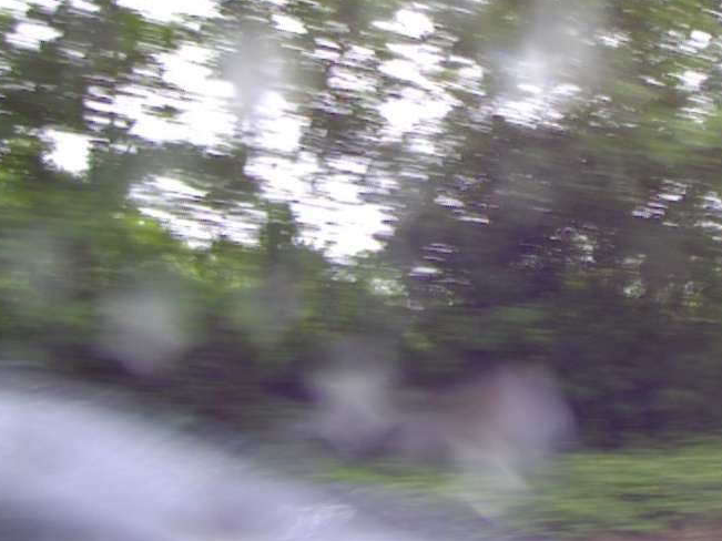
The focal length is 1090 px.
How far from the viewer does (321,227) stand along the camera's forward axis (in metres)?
9.75

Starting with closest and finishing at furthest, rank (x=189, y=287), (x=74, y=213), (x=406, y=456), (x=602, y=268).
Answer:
1. (x=406, y=456)
2. (x=189, y=287)
3. (x=74, y=213)
4. (x=602, y=268)

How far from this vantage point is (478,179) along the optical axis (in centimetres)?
962

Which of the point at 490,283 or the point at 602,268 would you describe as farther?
the point at 602,268

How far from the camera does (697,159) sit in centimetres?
734

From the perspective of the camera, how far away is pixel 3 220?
20.9ft

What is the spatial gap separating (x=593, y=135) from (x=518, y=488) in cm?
519

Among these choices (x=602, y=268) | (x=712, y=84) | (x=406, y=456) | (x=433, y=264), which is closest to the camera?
(x=406, y=456)

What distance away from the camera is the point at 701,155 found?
6.80 meters

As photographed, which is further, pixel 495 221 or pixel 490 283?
pixel 495 221

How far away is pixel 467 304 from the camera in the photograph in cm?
915

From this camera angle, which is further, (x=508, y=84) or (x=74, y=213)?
(x=508, y=84)

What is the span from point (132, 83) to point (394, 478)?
9.29 m

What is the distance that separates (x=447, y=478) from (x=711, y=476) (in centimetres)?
561

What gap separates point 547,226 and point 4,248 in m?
4.77

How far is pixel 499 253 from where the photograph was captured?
1004 centimetres

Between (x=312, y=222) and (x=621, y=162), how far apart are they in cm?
306

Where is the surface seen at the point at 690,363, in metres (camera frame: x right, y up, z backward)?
(2.79, -0.75, -8.97)

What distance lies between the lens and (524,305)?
25.9 ft

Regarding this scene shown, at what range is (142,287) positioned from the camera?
7.96 m

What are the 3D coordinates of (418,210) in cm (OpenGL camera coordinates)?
(42, 41, -780)

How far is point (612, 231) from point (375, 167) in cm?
220

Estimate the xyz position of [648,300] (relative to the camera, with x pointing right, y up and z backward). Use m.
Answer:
(2.59, -0.26, -9.61)
